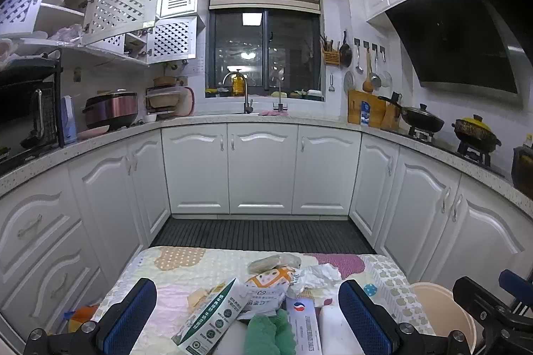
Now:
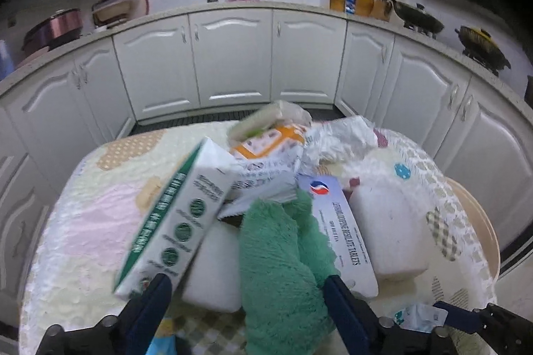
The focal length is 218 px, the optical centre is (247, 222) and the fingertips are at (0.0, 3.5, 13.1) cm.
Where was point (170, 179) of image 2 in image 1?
[216, 297]
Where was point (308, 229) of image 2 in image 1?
[283, 329]
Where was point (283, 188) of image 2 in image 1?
[271, 308]
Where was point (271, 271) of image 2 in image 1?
[257, 345]
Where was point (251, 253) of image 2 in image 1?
[250, 336]
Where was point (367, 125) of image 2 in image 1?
[332, 268]
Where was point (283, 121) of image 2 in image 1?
[281, 265]
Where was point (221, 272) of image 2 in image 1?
[235, 345]
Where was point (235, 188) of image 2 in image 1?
[248, 304]
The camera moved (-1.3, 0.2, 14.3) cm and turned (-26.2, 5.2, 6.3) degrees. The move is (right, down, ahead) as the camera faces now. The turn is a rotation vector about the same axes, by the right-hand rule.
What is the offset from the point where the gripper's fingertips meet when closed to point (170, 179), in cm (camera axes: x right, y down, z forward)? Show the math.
In image 1: (216, 297)
Lens distortion: small
With the camera's turn undone = (216, 297) rotated by (26.2, -5.2, -6.3) degrees = (200, 199)
Disparity in x = 200 - 170 = 30 px
Pixels from centre = 200 - 247 = -47 px
Depth = (focal length * move right - pixels from centre * move ahead) / disparity = (218 * (-1.3) - (-47) * 14.3) / 30 = (-283.4 - (-672.1)) / 30 = 388.7 / 30 = 13.0 cm
Right of the camera: about -4.9 cm
Down from the camera: about -2.7 cm
From the fingertips = (right, down, depth) - fingertips = (-4.9, -2.7, 13.0) - (0.0, 3.5, 13.1) = (-4.9, -6.2, -0.1) cm
Is that point where the fingertips would close? no
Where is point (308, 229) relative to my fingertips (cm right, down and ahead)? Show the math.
In image 1: (283, 329)
Lens distortion: too large to triangulate
Estimated depth: about 14.0 cm
Right of the camera = (x - centre x) * depth / focal length = (308 - 247) * 14.0 / 218 = 3.9 cm
Down from the camera = (y - centre y) * depth / focal length = (229 - 222) * 14.0 / 218 = 0.4 cm
From the fingertips = (right, down, depth) - fingertips = (3.9, 0.4, 14.0) - (0.0, 3.5, 13.1) = (3.9, -3.1, 0.9) cm
Is that point where the fingertips would close? no
